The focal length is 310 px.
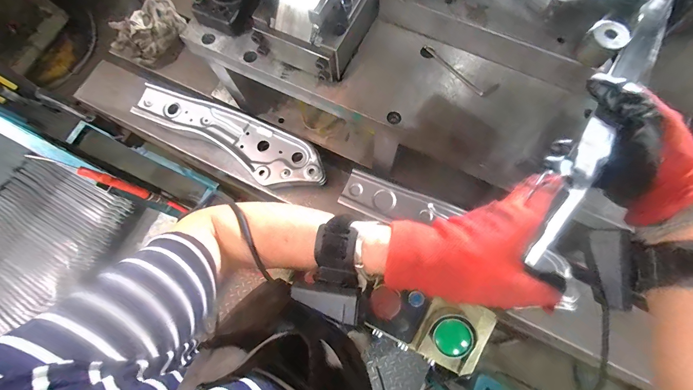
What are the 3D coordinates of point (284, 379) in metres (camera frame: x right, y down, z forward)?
(-0.053, 0.159, 0.267)

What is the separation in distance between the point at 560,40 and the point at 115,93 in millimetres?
885

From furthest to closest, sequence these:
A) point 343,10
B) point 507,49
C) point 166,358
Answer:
point 507,49 > point 343,10 > point 166,358

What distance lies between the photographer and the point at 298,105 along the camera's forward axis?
651mm

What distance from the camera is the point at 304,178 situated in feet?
1.99

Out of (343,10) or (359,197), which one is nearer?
(343,10)

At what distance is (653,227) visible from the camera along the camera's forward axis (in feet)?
0.86

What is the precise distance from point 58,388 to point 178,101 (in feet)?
2.05

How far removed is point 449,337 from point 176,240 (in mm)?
553

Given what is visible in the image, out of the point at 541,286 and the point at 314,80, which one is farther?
the point at 314,80

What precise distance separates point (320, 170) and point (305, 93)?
180 mm

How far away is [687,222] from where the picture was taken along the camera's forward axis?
0.801 feet

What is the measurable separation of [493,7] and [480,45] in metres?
0.05

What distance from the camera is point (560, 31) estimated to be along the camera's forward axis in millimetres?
407

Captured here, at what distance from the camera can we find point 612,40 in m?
0.37

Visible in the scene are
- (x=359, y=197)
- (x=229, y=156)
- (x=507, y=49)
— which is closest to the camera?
(x=507, y=49)

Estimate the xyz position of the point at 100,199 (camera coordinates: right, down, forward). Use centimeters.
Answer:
(-78.5, 1.4, 99.2)

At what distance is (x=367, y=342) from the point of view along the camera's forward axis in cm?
127.6

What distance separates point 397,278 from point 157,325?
0.18 metres

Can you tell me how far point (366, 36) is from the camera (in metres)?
0.48

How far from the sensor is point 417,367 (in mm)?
1266

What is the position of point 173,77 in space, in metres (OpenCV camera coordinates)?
(-0.424, -0.288, 0.764)

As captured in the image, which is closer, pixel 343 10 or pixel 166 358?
pixel 166 358
